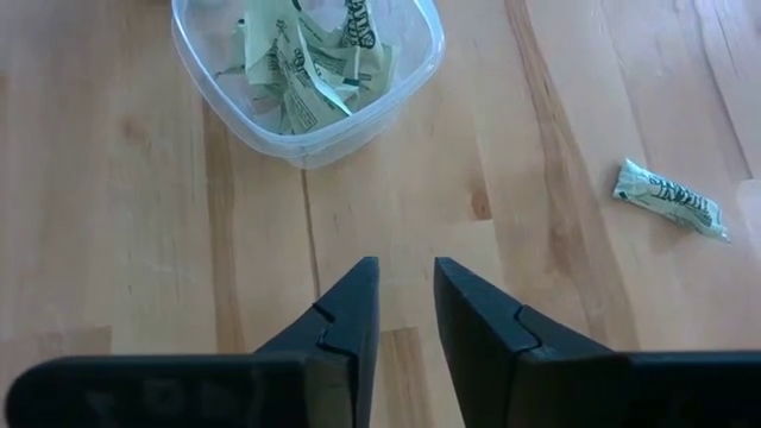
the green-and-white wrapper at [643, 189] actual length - 5 centimeters
